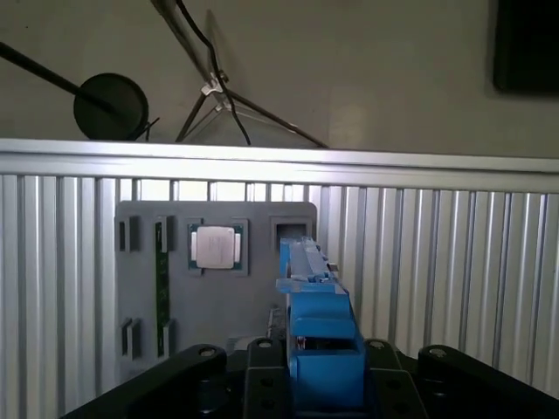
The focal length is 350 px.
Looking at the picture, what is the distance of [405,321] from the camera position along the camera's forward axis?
1.231 ft

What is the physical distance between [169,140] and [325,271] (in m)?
1.069

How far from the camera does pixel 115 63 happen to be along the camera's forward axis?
111.5 cm

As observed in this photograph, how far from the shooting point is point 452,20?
1.185 m

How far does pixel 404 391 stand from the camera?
0.282 feet

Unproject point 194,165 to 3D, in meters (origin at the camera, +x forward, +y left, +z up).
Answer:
(0.362, 0.089, 0.051)

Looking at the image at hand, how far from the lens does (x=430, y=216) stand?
37.6cm

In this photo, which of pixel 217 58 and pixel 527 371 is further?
pixel 217 58

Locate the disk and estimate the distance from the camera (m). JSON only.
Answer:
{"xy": [316, 327], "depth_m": 0.111}

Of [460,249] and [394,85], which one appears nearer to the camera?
[460,249]

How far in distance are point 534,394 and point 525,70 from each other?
4.612 feet

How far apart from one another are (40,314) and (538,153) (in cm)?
146.7

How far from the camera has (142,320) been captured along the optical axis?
349 mm

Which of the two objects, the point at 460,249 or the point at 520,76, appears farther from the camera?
the point at 520,76

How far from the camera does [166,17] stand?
46.7cm

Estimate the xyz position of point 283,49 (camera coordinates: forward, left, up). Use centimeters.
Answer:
(115.8, -1.5, 55.6)

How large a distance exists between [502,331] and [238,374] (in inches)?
15.13

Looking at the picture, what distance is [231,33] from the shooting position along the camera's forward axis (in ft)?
3.776
